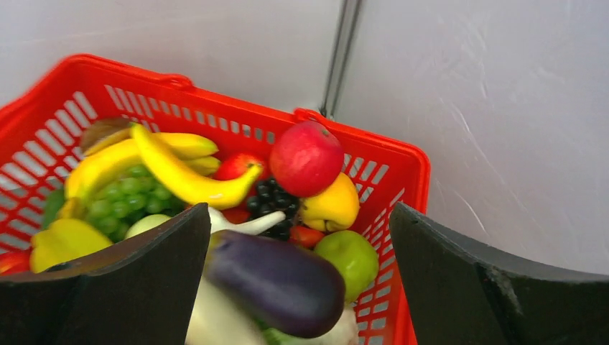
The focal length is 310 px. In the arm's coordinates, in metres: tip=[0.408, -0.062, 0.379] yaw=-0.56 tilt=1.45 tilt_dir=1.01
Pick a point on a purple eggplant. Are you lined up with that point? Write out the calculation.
Purple eggplant: at (280, 280)
Spot straight below the gripper: (290, 276)
Offset right in the picture: about -0.008 m
Offset up in the picture: about -0.004 m
Picture right, in the arm's axes = (cos(yaw), sin(yaw)) = (cos(-0.56), sin(-0.56)) = (0.847, -0.531)
Picture up, in the arm's axes = (-sin(yaw), cos(yaw)) = (0.531, 0.847)
Move = offset right * picture right + offset up * picture up = -0.008 * (0.847, -0.531) + (-0.004) * (0.531, 0.847) = (-0.009, 0.001) m
Target = tip + move = (0.408, -0.062) + (-0.009, 0.001) = (0.399, -0.061) m
Length of the move = sqrt((-0.009)^2 + 0.001^2) = 0.009 m
Lined up (within 0.02 m)? 0.009 < 0.02, so yes
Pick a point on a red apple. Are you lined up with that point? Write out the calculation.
Red apple: at (307, 154)
Spot straight below the gripper: (290, 276)
Offset right in the picture: about 0.012 m
Offset up in the picture: about 0.108 m
Picture right, in the arm's axes = (cos(yaw), sin(yaw)) = (cos(-0.56), sin(-0.56)) = (0.847, -0.531)
Picture up, in the arm's axes = (-sin(yaw), cos(yaw)) = (0.531, 0.847)
Move = offset right * picture right + offset up * picture up = 0.012 * (0.847, -0.531) + 0.108 * (0.531, 0.847) = (0.068, 0.085) m
Target = tip + move = (0.408, -0.062) + (0.068, 0.085) = (0.476, 0.023) m
Length of the move = sqrt(0.068^2 + 0.085^2) = 0.109 m
Lined up (within 0.02 m)? 0.109 >= 0.02, so no
